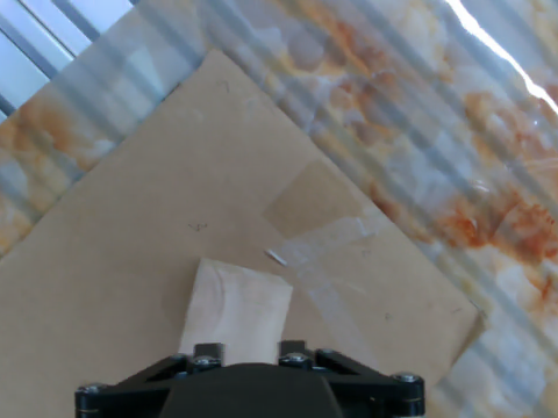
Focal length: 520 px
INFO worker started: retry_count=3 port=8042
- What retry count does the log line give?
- The log line gives a retry count of 3.
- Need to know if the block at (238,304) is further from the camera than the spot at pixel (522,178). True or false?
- False.
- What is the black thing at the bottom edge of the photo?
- A gripper
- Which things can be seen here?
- There is a black gripper, a pale block, a brown cardboard-like sheet with clear tape on it, and a glossy marbled surface.
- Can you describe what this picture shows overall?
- A wrist or hand-held camera looks down at a flat brown sheet that looks like cardboard, with a pale block resting on it near a black gripper. The sheet lies on a glossy surface with a marbled pattern of orange, brown and white. Bands of light and shadow cross that surface.
